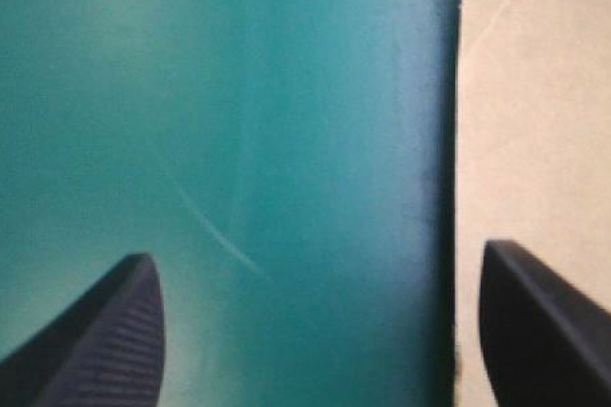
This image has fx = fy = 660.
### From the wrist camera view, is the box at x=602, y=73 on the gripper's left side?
no

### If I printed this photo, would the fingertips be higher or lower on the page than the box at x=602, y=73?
In the photo, the fingertips appear lower than the box at x=602, y=73.

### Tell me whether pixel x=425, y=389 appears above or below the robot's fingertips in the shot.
Pixel x=425, y=389 appears below the robot's fingertips in the shot.

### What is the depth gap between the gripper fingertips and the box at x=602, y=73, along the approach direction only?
That'd be 17.4 centimeters.

